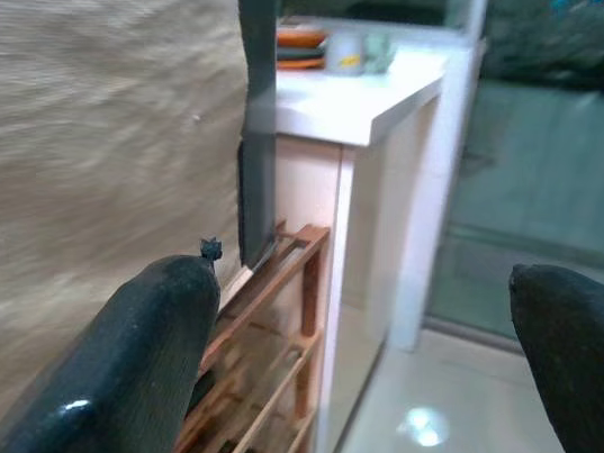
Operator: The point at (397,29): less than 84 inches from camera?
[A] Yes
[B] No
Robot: [A] Yes
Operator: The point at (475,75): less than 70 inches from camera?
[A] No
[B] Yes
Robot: [B] Yes
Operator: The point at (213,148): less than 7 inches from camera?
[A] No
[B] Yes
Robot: [A] No
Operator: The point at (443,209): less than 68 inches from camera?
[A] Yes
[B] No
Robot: [A] Yes
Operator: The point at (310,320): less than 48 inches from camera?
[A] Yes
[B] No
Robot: [A] Yes
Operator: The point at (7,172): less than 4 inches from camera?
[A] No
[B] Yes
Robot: [A] No
